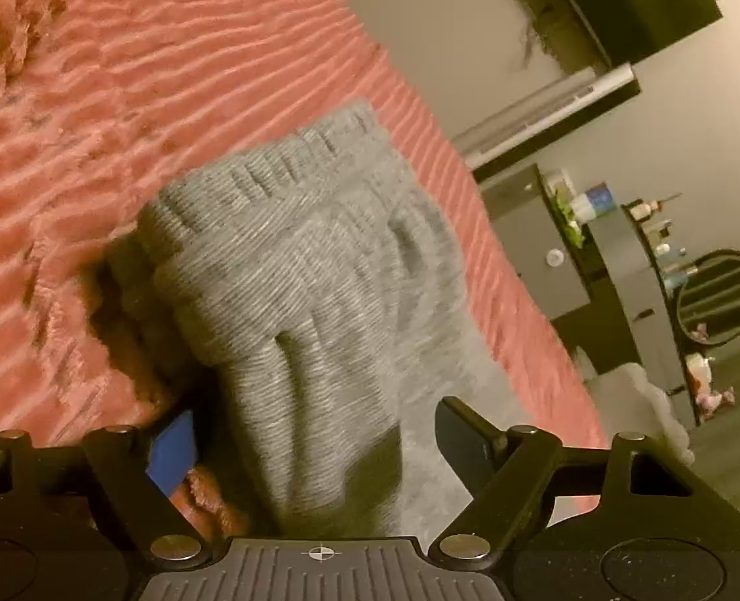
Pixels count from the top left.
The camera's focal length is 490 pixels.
The pants @ (292,274) or the surface at (408,367): which one is nearer the camera?
Answer:
pants @ (292,274)
From the camera, how far is the surface at (307,411)? Answer in meters. Leave out the unit.
Answer:
0.141
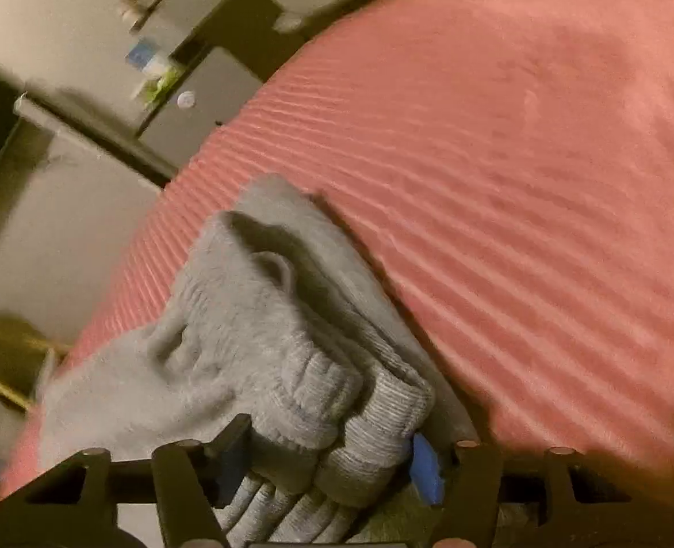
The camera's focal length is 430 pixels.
The surface at (173,153) or the surface at (61,220): which one is nearer the camera?
Answer:
surface at (173,153)
From the camera, how far is the surface at (171,40)? Answer in meters. Leave out the unit.
Answer:
1.282
